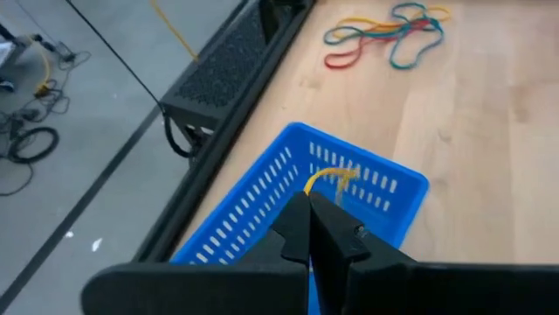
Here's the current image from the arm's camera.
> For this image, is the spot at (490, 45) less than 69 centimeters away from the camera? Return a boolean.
True
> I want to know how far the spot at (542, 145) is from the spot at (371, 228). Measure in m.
0.171 meters
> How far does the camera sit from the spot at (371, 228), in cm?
22.5 centimeters
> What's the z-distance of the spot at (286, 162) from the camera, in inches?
9.4 inches
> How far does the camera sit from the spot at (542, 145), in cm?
24.4 centimeters
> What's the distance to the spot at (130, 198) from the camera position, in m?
1.346 meters
